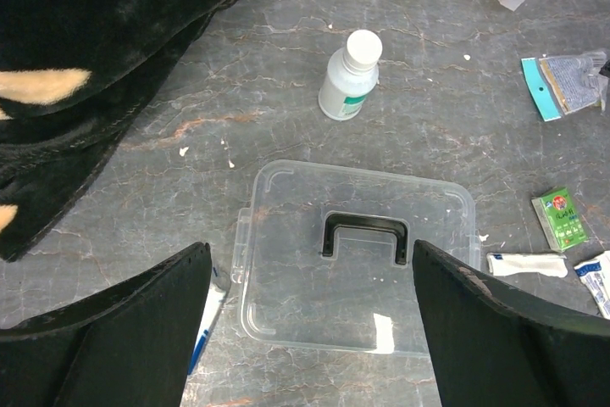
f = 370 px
Q: Grasp planning: width of the white bottle at 352,71?
A: About 0.044 m.
Q: Compare the green packet at 555,208 with the white bottle at 352,71: which one is closer to the camera?
A: The white bottle.
Q: How long is the green packet at 555,208 at its longest point?
A: About 0.060 m.
Q: How much jaw opening does the green packet at 555,208 require?
A: About 0.036 m.
Q: What's the 3D distance the black handle at 392,226 to the white bottle at 352,71?
A: About 0.142 m.
Q: What's the distance to the black handle at 392,226 from the camera position?
A: About 0.341 m.
